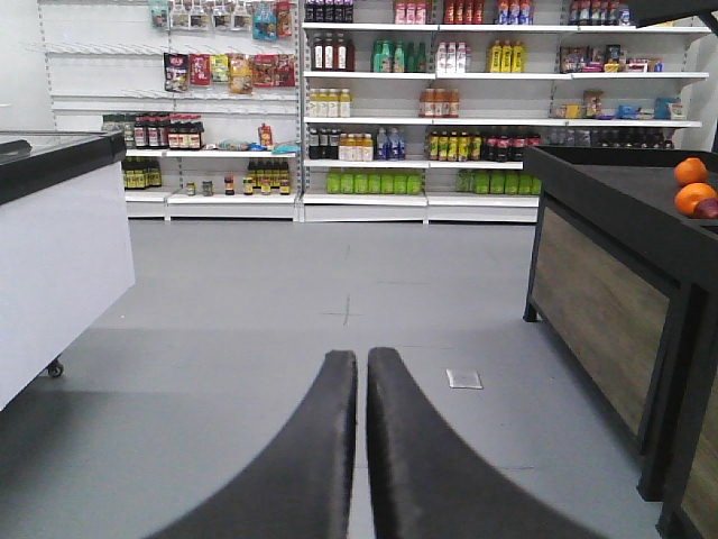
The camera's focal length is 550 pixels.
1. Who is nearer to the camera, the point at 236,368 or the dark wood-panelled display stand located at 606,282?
The closer one is the dark wood-panelled display stand located at 606,282.
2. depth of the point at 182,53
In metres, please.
Depth: 3.964 m.
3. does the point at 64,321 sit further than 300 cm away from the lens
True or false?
false
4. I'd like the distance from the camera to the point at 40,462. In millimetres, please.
Roughly 1529 mm.
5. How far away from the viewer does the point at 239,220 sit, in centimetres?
The point at 239,220 sits about 395.7 cm away.
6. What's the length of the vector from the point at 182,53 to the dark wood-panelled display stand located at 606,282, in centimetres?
~339.4 cm
